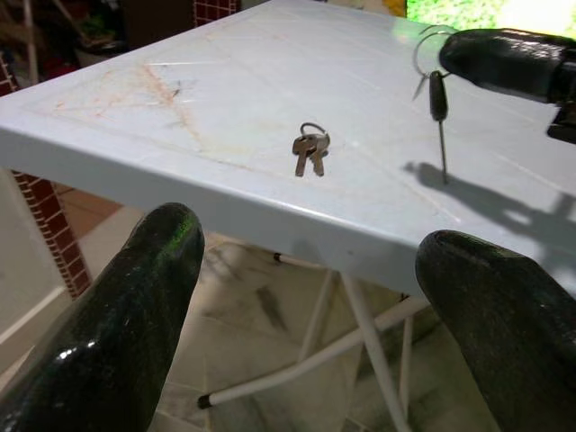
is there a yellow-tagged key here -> nope
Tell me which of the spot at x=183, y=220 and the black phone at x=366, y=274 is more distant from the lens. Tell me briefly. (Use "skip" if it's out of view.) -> skip
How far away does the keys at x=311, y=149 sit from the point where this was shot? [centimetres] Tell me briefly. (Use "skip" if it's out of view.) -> It's 28.6 centimetres away.
